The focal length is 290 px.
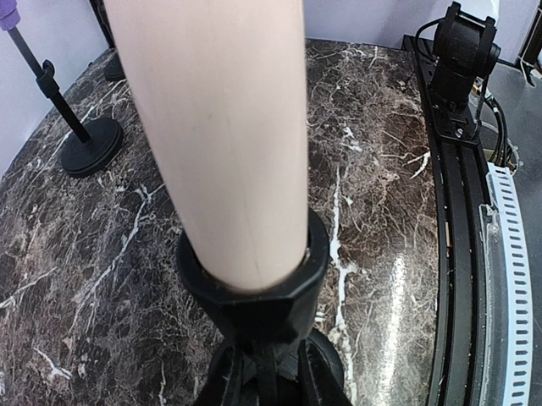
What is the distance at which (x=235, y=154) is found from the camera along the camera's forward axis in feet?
0.159

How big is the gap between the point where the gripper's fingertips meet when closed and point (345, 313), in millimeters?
170

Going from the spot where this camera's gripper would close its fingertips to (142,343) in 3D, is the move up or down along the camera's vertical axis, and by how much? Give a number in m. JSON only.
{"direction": "down", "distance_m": 0.080}

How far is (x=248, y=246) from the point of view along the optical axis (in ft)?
0.202

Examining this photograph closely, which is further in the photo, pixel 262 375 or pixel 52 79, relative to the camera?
pixel 52 79

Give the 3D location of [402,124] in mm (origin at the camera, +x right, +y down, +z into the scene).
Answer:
(187, -107, 352)

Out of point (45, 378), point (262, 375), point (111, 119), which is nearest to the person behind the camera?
point (262, 375)

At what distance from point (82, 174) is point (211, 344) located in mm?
294

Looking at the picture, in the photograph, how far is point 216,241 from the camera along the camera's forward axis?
2.42 inches

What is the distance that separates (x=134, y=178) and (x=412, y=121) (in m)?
0.379

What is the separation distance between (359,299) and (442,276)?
91mm

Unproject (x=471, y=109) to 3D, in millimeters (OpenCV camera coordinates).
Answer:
(323, -148, 357)

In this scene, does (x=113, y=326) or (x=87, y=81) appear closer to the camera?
(x=113, y=326)

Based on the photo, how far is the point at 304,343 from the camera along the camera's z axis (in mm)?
88

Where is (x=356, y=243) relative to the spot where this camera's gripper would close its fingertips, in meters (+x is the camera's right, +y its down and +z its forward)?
(0.088, -0.016, 0.183)

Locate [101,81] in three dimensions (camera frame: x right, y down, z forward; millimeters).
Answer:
(-338, -255, 503)

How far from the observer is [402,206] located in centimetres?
28.9

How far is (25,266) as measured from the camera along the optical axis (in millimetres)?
295

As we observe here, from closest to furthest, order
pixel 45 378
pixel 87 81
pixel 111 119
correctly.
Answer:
pixel 45 378, pixel 111 119, pixel 87 81

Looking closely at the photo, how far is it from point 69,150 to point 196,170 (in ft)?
1.428

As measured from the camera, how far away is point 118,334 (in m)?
0.247

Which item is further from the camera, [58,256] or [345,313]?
[58,256]

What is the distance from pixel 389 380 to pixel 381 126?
0.981 feet

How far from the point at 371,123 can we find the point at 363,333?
0.259 m

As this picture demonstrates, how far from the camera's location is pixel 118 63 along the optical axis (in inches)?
19.92

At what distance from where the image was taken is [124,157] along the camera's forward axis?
1.219ft

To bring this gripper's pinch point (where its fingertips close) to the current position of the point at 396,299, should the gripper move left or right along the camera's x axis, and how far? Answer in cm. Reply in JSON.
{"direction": "right", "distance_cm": 12.1}
